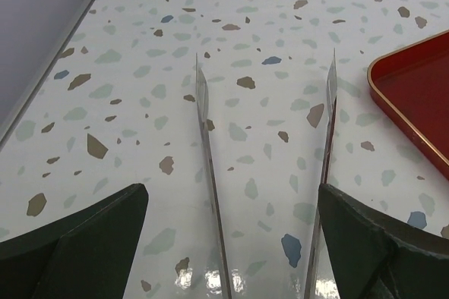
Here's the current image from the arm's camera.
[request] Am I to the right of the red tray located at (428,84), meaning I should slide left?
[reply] No.
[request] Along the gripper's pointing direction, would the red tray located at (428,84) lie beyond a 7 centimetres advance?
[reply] Yes.
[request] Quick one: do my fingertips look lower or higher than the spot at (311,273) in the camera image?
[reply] Higher.
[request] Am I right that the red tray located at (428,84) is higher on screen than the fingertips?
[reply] Yes.
